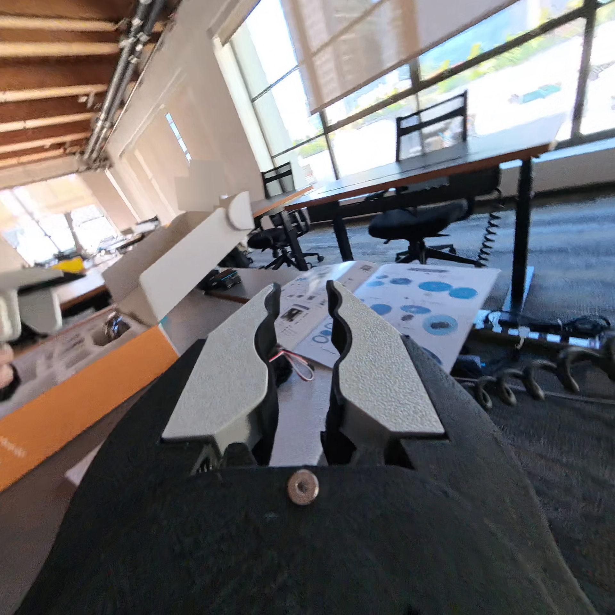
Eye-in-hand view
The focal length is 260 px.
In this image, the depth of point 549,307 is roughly 123.7 cm.
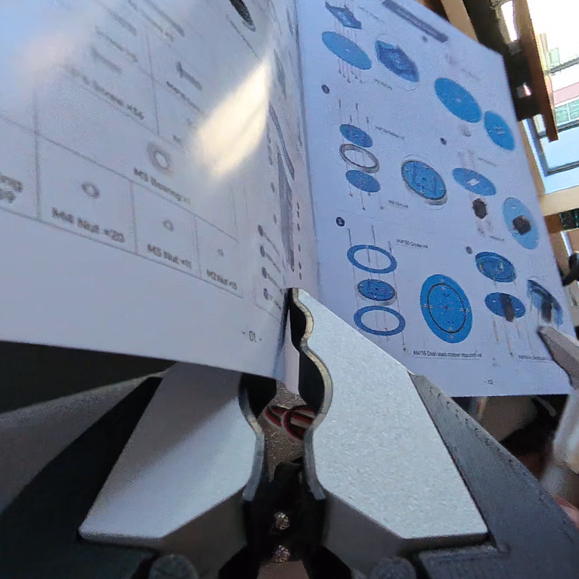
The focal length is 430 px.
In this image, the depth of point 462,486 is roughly 6.8 cm.
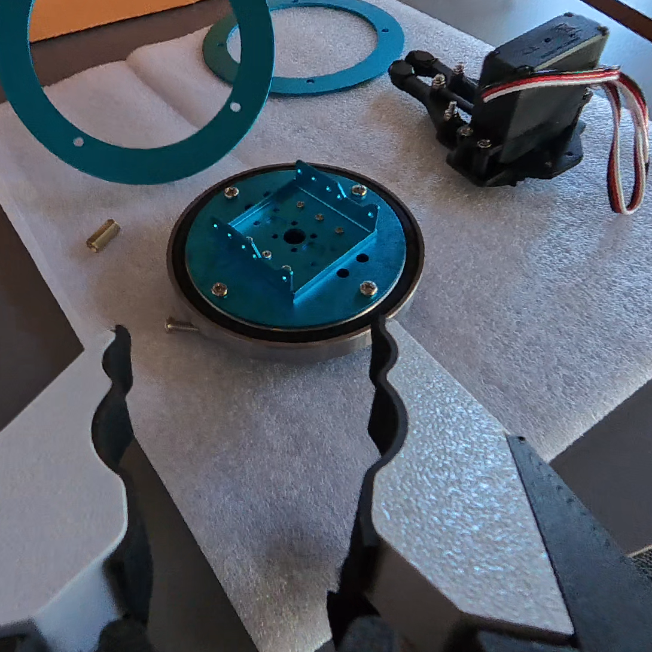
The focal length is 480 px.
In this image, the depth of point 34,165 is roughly 23.0 cm.
